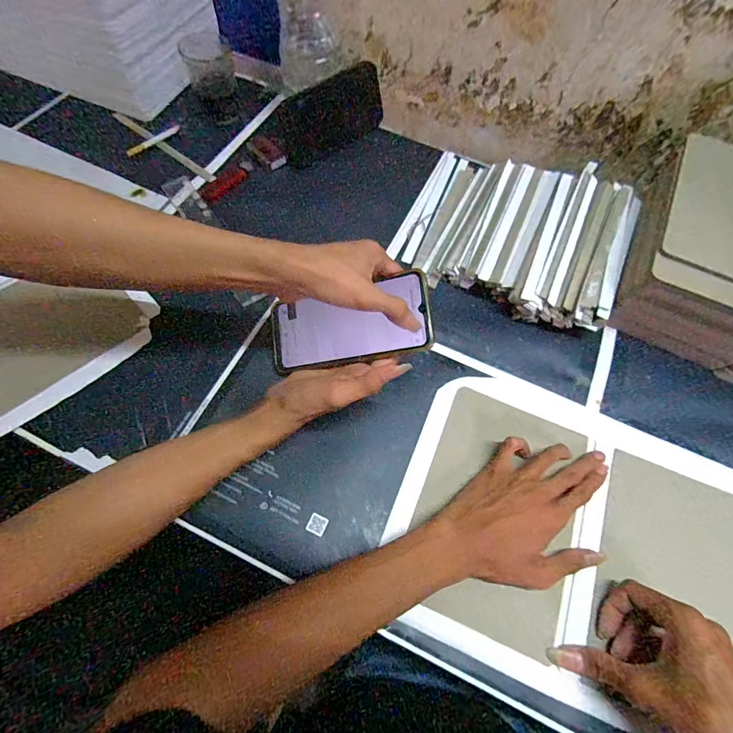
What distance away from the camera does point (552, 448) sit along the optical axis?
1.306ft

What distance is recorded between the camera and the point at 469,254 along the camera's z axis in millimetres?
495

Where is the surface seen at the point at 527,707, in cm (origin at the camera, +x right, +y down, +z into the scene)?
(12.9, 27.3, 32.1)

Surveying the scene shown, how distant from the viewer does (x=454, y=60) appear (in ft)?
1.885

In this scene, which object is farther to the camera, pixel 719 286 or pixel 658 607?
pixel 719 286

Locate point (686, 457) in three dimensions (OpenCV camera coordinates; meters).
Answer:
(0.336, 0.095, 0.420)

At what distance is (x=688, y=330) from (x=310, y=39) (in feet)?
1.966

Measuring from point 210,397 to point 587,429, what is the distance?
15.82 inches

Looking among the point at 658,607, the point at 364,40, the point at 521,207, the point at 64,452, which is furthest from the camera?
the point at 364,40

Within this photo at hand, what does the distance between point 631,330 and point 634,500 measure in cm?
19.6

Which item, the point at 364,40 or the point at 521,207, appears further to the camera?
the point at 364,40

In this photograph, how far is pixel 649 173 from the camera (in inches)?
23.48

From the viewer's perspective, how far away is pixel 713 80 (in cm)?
49.1

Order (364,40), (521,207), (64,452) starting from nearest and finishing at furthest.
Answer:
(64,452), (521,207), (364,40)

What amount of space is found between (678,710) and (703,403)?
0.301 m

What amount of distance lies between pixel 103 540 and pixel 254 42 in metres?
0.628

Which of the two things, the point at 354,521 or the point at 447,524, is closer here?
the point at 447,524

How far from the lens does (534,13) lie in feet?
1.646

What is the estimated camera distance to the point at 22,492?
501 millimetres

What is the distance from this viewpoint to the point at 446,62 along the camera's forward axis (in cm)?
58.1

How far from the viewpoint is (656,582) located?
1.174ft

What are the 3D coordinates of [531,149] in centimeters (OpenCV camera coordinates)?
(26.2, -34.5, 63.5)

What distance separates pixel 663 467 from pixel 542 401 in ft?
0.441
